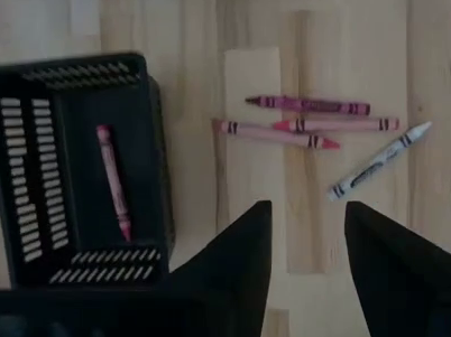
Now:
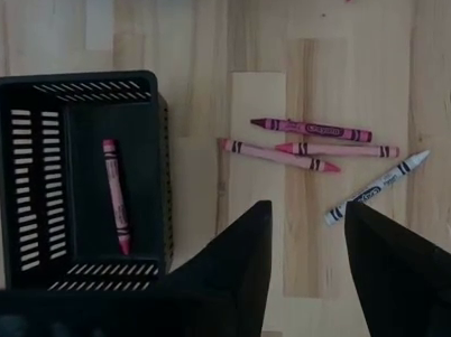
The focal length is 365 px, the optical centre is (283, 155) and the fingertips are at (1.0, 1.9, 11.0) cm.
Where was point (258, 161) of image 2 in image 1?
[255, 141]
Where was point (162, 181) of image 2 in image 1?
[159, 167]
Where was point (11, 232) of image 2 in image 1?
[11, 224]
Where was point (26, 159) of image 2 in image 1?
[20, 150]
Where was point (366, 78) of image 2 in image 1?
[362, 49]
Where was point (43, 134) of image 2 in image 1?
[35, 124]
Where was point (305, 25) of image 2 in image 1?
out of view
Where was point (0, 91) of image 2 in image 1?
out of view
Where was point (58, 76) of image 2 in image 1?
[45, 62]
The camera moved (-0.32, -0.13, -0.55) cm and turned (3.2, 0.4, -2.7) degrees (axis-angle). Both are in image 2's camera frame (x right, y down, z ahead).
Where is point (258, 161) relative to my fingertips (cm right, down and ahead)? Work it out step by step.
Same point in image 1: (255, 141)
Lens distortion: small
Without the rotation = (255, 141) rotated by (-3.2, -0.4, 2.7) degrees = (253, 160)
Disparity in x = 253 − 258 = -5 px, too small to triangulate
Estimated depth ≈ 28.3 cm
Right of the camera = (x − centre x) × depth / focal length = (258 − 283) × 28.3 / 365 = -1.9 cm
Down from the camera = (y − centre y) × depth / focal length = (161 − 155) × 28.3 / 365 = 0.5 cm
From the fingertips = (right, down, depth) − fingertips = (-1.9, 0.5, 28.3) − (1.0, 1.9, 11.0) = (-2.9, -1.4, 17.3) cm
Between the fingers? no
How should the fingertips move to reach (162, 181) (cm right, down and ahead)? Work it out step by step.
Same point in image 1: (159, 167)
Lens distortion: small
Without the rotation = (159, 167) rotated by (-3.2, -0.4, 2.7) degrees = (155, 182)
Disparity in x = 155 − 162 = -7 px, too small to triangulate
Estimated depth ≈ 24.3 cm
Right of the camera = (x − centre x) × depth / focal length = (162 − 283) × 24.3 / 365 = -8.1 cm
Down from the camera = (y − centre y) × depth / focal length = (181 − 155) × 24.3 / 365 = 1.7 cm
From the fingertips = (right, down, depth) − fingertips = (-8.1, 1.7, 24.3) − (1.0, 1.9, 11.0) = (-9.1, -0.2, 13.3) cm
Between the fingers? no
